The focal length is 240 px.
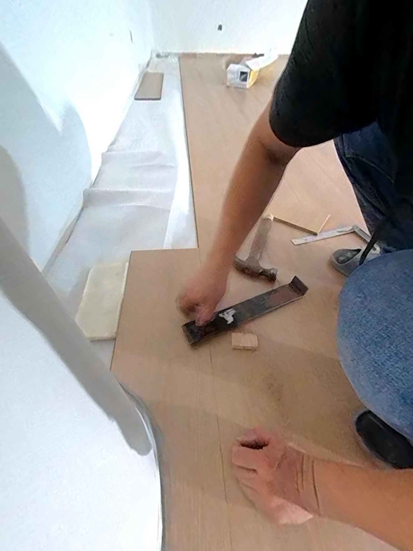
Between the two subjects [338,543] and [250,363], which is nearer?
[338,543]

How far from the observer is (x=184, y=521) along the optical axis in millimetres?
353

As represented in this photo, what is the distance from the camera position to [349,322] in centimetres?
19.3

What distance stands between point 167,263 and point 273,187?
363mm

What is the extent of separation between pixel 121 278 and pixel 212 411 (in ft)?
1.302

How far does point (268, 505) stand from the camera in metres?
0.328

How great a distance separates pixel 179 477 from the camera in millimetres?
380

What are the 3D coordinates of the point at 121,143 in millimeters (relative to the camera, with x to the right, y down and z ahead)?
(-450, -693, 1286)

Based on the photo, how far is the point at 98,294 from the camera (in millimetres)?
616

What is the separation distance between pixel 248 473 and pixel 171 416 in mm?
153

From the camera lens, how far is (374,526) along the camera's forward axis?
27.5 centimetres

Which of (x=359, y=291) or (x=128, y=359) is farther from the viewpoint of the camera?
(x=128, y=359)

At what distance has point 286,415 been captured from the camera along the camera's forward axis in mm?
442

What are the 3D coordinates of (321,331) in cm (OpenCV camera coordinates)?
(26.5, 12.8, 56.1)

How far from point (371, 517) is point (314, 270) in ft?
1.721

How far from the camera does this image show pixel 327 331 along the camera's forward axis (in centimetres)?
56.3

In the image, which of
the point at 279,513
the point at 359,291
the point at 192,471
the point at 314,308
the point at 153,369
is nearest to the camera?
the point at 359,291

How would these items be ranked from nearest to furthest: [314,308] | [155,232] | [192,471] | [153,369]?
1. [192,471]
2. [153,369]
3. [314,308]
4. [155,232]

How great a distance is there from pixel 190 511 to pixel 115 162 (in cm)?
125.6

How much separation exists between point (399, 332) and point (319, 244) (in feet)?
2.181

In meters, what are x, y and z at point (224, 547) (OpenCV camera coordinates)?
(0.025, 0.378, 0.339)

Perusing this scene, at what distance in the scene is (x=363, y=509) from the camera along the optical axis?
0.286 m

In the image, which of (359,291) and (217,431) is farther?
(217,431)
